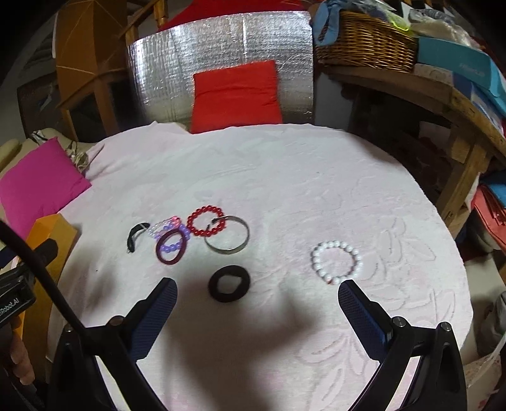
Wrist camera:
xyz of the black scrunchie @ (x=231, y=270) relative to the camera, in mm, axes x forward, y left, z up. (226, 28, -58)
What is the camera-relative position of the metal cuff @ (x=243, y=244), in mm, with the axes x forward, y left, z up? (256, 15, -31)
